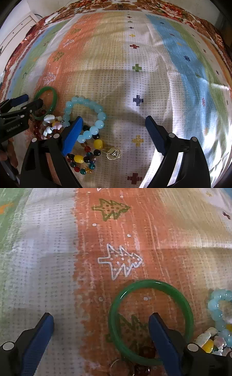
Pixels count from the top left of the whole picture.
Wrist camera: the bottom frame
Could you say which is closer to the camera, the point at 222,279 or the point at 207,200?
the point at 222,279

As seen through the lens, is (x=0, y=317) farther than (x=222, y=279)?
No

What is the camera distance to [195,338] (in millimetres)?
126

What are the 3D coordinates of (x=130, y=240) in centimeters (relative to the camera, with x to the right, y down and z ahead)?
(1.4, -4.1, 15.3)

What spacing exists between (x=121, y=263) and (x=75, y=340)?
7.6 cm

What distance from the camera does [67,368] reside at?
99 millimetres

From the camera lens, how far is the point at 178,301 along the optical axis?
5.28 inches

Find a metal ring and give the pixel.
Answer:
[120, 370]

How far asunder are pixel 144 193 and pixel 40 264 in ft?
0.525

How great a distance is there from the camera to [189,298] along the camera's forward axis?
0.138m

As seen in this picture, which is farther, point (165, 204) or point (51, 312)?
point (165, 204)

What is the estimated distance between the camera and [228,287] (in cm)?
14.8

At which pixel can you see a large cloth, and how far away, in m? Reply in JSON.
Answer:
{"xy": [47, 250], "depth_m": 0.135}

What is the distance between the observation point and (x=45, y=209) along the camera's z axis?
0.506ft

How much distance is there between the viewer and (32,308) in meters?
0.111

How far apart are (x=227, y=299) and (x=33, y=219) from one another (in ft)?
0.741

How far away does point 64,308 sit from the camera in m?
0.117

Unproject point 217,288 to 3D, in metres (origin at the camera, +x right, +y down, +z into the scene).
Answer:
(0.111, 0.008, 0.146)

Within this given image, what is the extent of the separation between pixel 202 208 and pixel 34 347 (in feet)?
0.836
